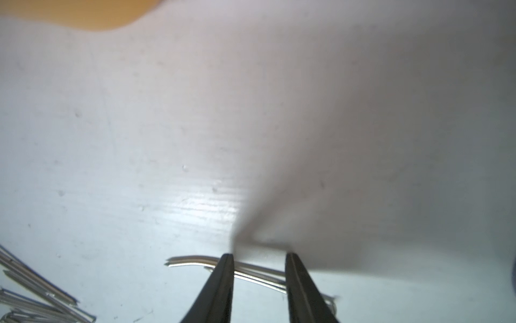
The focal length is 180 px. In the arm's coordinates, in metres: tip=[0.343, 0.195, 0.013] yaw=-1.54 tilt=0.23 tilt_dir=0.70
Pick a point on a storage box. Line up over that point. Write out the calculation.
Storage box: pixel (83, 13)
Going straight down, the gripper lands at: (260, 255)
Error right in the image ≈ -0.074 m
Error up in the image ≈ 0.108 m
Image right, in the arm's axes = (cos(yaw), sin(yaw)) = (cos(-1.54), sin(-1.54)) = (0.031, -1.000)
Image up, in the arm's axes = (-sin(yaw), cos(yaw)) = (1.000, 0.031)
Move = error right × image right + error up × image up = -0.074 × (0.031, -1.000) + 0.108 × (1.000, 0.031) = (0.106, 0.077) m
New position = tip + move = (0.343, 0.195) + (0.106, 0.077) = (0.449, 0.272) m
Distance to move = √(0.106² + 0.077²) = 0.131 m
Lined up to begin with (within 0.02 m)? 0.131 ≥ 0.02, so no
